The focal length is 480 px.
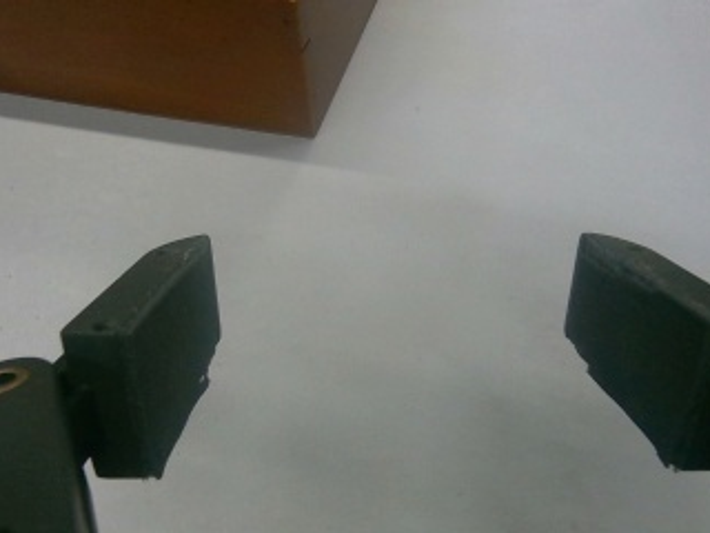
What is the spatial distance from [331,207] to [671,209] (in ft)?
0.362

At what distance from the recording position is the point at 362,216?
157 millimetres

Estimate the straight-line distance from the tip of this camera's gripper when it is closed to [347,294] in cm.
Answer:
3.1

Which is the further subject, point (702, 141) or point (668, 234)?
point (702, 141)

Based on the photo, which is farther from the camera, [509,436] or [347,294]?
[347,294]

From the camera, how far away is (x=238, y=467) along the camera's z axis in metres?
0.115

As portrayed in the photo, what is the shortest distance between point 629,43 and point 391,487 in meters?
0.207

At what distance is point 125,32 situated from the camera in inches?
6.31

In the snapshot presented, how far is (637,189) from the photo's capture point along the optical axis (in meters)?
0.160

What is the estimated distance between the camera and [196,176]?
16.9 cm

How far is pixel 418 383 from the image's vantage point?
125 millimetres

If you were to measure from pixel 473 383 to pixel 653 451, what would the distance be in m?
0.045

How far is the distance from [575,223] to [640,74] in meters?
0.089

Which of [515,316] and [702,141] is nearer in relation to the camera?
[515,316]

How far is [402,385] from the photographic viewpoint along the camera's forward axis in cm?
12.5

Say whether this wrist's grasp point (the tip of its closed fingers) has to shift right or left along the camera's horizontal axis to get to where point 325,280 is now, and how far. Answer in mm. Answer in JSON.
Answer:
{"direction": "left", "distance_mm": 19}

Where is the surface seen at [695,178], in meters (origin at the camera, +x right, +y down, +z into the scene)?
(0.116, -0.030, 0.162)

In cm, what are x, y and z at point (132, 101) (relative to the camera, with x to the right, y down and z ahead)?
(-8.5, -6.3, 18.5)

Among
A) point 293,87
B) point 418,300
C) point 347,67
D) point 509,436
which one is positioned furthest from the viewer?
point 347,67

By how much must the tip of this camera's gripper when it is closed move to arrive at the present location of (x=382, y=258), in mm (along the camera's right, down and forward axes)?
(-1, -9, 35)

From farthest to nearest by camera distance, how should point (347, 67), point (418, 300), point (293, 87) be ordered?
point (347, 67) > point (293, 87) > point (418, 300)

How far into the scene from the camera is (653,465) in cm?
11.3

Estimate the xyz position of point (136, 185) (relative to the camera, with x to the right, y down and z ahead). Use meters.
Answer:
(-0.076, -0.028, 0.168)

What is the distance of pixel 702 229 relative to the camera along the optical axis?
0.150 metres

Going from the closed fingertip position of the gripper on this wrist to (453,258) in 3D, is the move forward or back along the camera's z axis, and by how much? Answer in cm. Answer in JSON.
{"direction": "forward", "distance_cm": 3.5}

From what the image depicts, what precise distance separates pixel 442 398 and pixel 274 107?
0.373 ft
